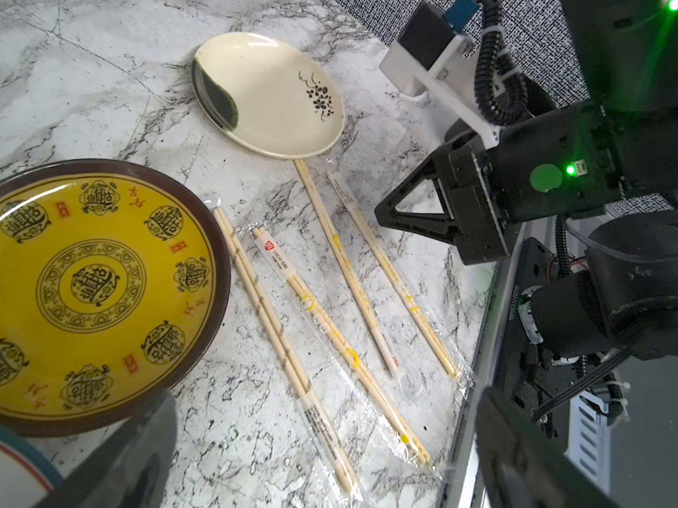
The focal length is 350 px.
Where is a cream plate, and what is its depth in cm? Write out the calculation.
Position in the image: (268, 95)
Edge pixels: (194, 57), (339, 134)
Size in pixels = √((339 - 194)² + (134 - 57)²) = 164 px
Physical size ≈ 14.7 cm
Distance = focal length · physical size / size in pixels = 350 · 14.7 / 164 = 31.4 cm
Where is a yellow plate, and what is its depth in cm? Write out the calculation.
Position in the image: (67, 293)
Edge pixels: (24, 173), (108, 423)
Size in pixels = √((108 - 24)² + (423 - 173)²) = 264 px
Physical size ≈ 14.0 cm
Distance = focal length · physical size / size in pixels = 350 · 14.0 / 264 = 18.6 cm
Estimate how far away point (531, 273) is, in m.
0.36
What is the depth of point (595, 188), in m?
0.18
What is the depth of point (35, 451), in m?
0.15
